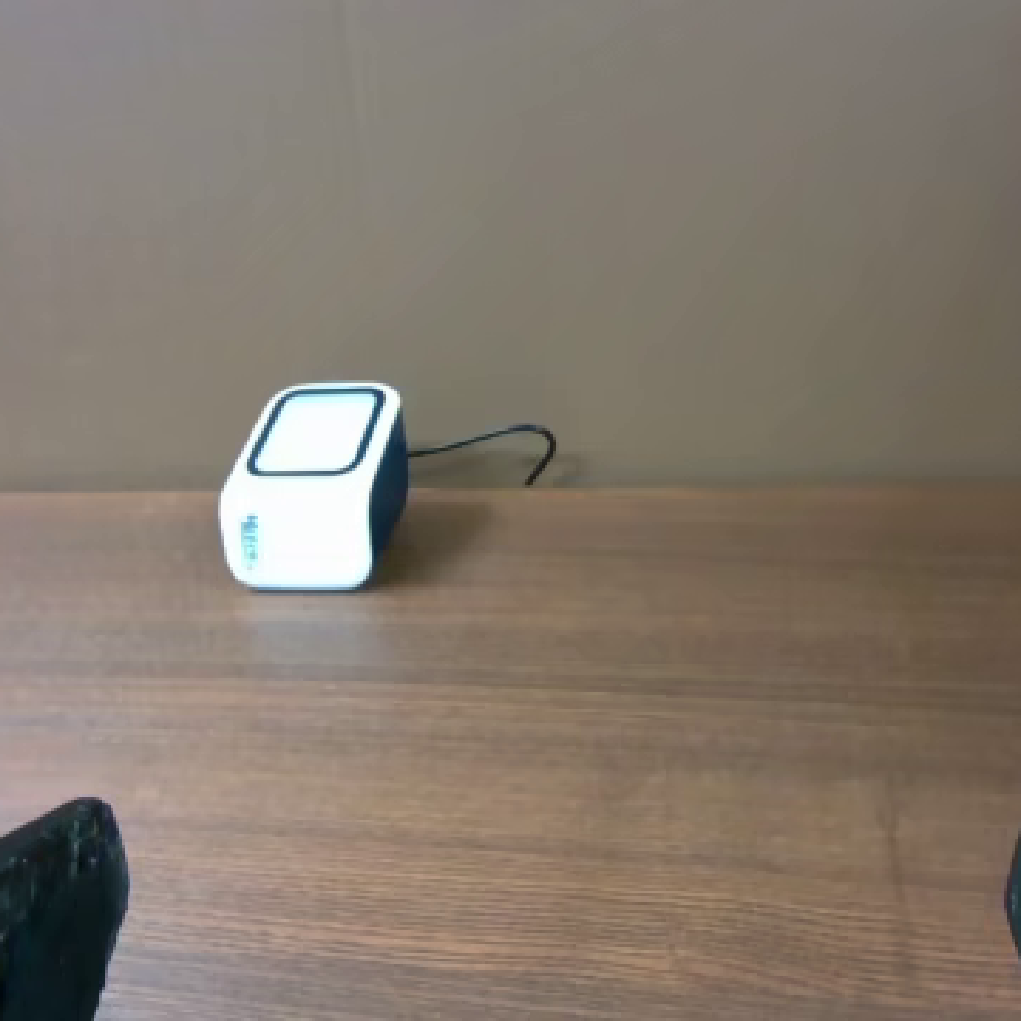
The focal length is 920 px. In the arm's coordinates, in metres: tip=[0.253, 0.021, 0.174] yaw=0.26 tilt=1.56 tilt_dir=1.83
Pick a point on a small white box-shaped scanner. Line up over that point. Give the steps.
Small white box-shaped scanner: at (313, 492)
Going straight down, the gripper lands: below the picture
Offset right in the picture ≈ -0.153 m
Offset up in the picture ≈ 0.395 m
Picture right, in the arm's axes = (cos(yaw), sin(yaw)) = (cos(0.26), sin(0.26)) = (0.966, 0.257)
Picture up, in the arm's axes = (-sin(yaw), cos(yaw)) = (-0.257, 0.966)
Move = offset right × picture right + offset up × picture up = -0.153 × (0.966, 0.257) + 0.395 × (-0.257, 0.966) = (-0.249, 0.342) m
Goal = tip + move = (0.253, 0.021) + (-0.249, 0.342) = (0.004, 0.363) m
Length of the move = √((-0.249)² + 0.342²) = 0.423 m
Lined up already (within 0.02 m)? 0.423 ≥ 0.02, so no
